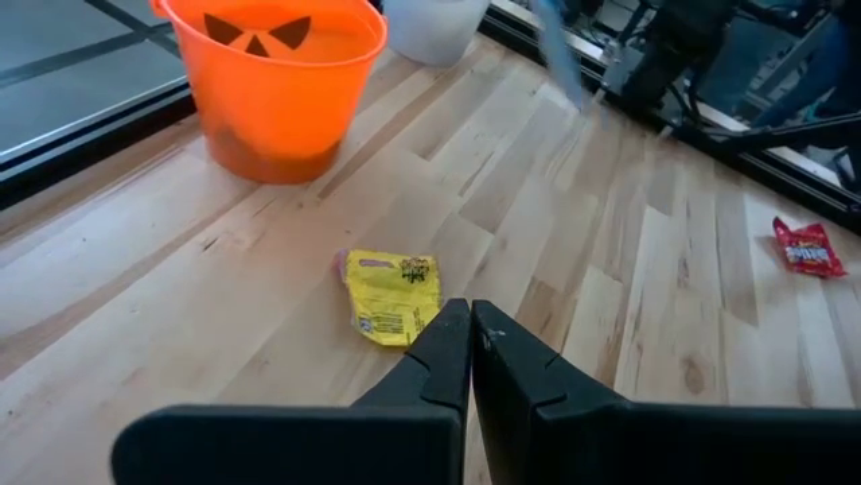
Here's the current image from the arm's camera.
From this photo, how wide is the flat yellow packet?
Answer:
Roughly 2.6 in.
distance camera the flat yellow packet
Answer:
Roughly 12.1 in.
